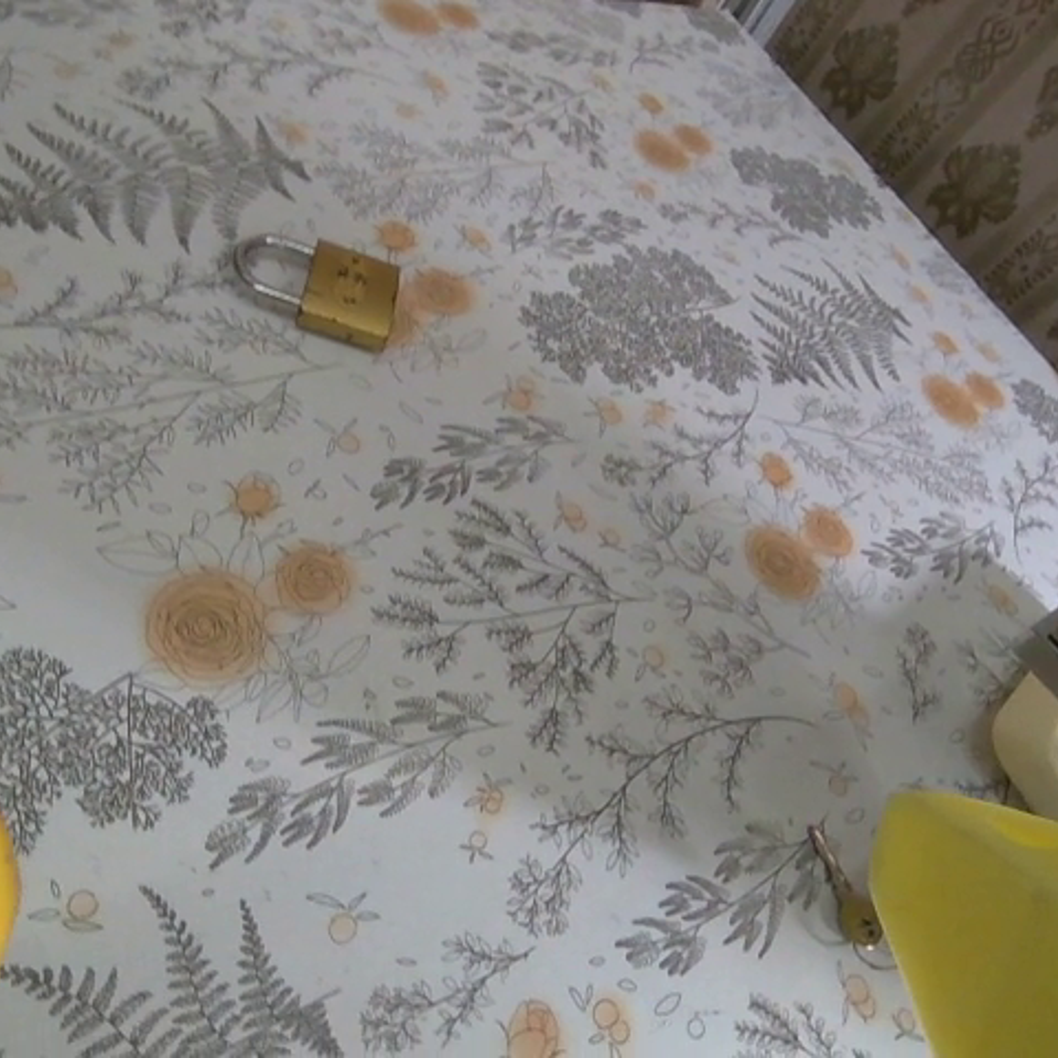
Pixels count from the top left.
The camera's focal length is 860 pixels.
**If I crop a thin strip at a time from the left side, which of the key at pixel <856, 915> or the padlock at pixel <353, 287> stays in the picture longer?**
the key

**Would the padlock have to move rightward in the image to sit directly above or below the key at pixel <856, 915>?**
yes

